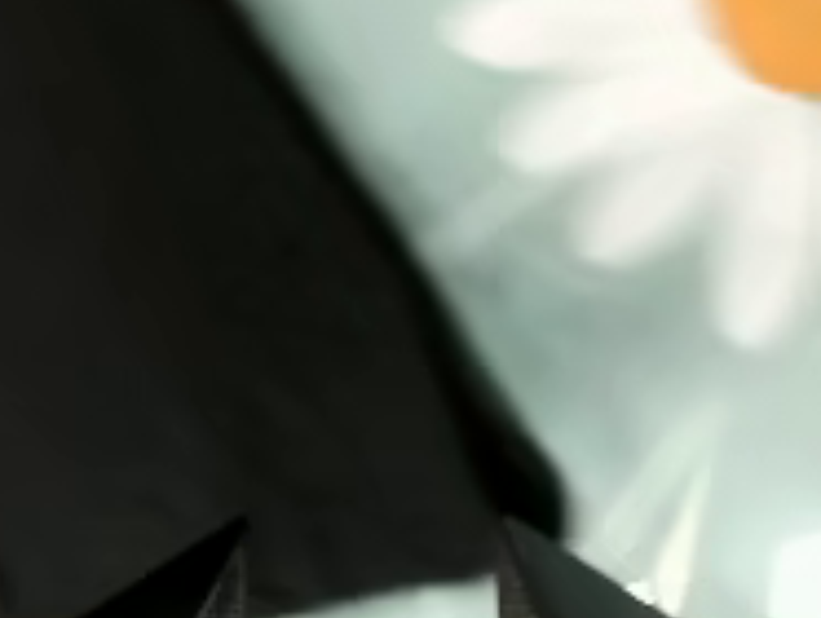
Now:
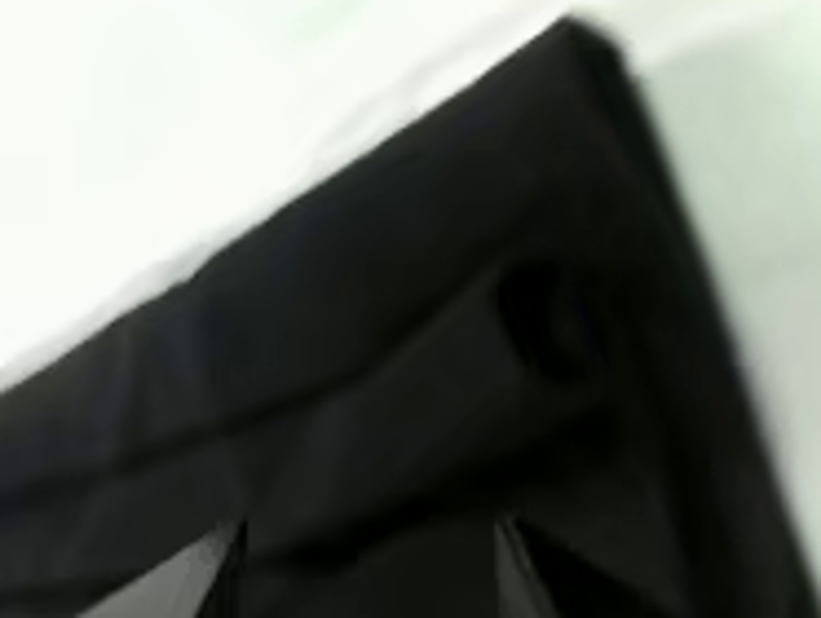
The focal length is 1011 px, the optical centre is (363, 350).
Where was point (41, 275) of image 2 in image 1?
out of view
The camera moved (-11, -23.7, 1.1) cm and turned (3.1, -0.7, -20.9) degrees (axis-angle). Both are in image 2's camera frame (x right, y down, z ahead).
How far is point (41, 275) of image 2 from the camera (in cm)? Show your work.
In image 1: out of view, so can't triangulate
Estimated depth ~ 35.5 cm
